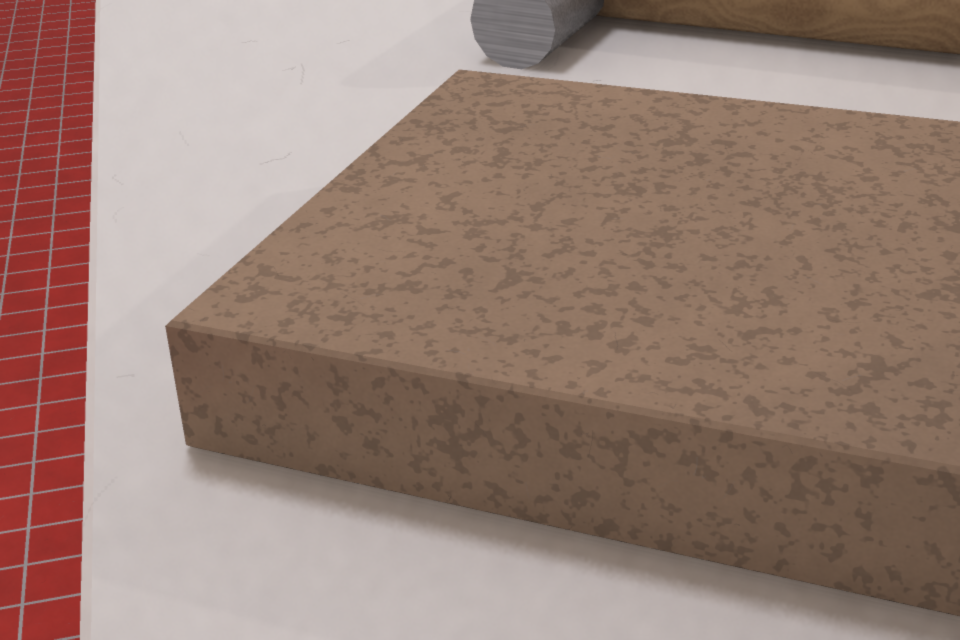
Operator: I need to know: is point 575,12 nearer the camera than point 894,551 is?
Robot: no
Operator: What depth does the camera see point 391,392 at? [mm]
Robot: 210mm
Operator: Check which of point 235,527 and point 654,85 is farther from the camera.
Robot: point 654,85
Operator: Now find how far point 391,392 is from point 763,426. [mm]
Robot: 58mm
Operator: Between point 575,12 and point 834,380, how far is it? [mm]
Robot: 224mm
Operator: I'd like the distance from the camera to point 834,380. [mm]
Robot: 200mm
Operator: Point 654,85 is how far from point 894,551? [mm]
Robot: 216mm
